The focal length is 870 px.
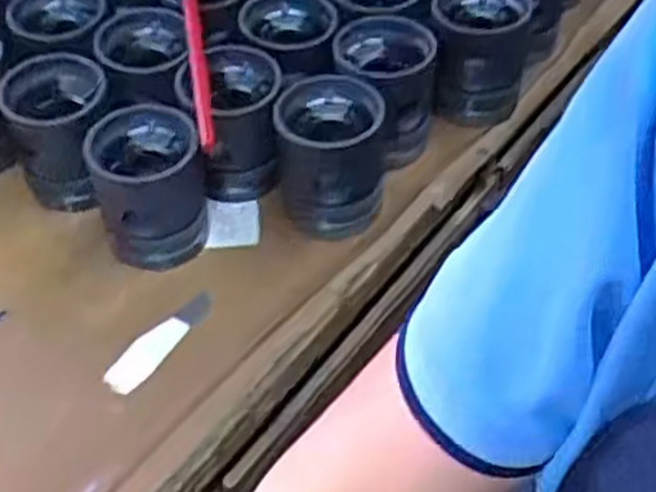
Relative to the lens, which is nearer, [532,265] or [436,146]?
[532,265]

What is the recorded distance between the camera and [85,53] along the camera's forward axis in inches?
31.89

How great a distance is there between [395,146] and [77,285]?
0.320 metres

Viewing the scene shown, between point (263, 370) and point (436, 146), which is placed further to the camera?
point (436, 146)

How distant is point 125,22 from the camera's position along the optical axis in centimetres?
89.9

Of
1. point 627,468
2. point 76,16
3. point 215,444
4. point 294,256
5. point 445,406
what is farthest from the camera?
point 76,16

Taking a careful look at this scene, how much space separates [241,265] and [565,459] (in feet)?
1.783

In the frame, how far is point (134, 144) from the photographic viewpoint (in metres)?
0.781

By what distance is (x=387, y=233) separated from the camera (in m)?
0.821

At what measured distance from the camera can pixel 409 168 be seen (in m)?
0.833

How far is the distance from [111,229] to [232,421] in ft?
0.753

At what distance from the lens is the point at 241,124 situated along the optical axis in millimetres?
772

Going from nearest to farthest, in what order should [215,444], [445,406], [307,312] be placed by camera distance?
[445,406] < [215,444] < [307,312]

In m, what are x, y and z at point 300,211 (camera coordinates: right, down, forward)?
(-0.025, -0.031, 0.787)

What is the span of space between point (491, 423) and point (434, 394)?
0.067ft

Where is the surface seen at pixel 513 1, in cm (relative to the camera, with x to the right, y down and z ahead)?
(18.2, -24.0, 86.5)

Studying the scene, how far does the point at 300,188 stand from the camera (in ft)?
2.538

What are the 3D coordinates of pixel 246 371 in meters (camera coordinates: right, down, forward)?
(-0.065, 0.101, 0.695)

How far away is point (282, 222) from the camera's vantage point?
0.792 meters

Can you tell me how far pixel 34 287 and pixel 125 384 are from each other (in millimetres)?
134

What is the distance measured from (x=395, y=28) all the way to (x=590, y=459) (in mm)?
673

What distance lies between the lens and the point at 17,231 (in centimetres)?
76.8

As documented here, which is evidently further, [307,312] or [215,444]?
[307,312]
